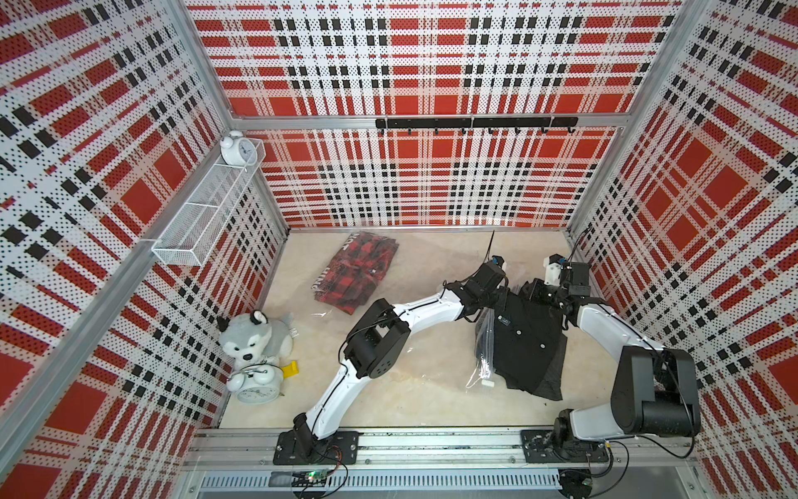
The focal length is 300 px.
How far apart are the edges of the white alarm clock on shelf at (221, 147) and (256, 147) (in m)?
0.09
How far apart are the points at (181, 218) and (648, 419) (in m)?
0.96
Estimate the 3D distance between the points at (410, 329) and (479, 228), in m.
0.85
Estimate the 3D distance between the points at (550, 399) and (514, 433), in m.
0.14
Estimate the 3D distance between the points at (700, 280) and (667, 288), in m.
0.10
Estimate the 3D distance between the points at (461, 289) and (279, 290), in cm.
67.6
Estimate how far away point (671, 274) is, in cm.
80.0
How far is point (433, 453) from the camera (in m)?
0.74
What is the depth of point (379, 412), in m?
0.81
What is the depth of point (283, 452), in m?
0.74
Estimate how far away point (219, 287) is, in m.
0.88
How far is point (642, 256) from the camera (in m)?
0.91
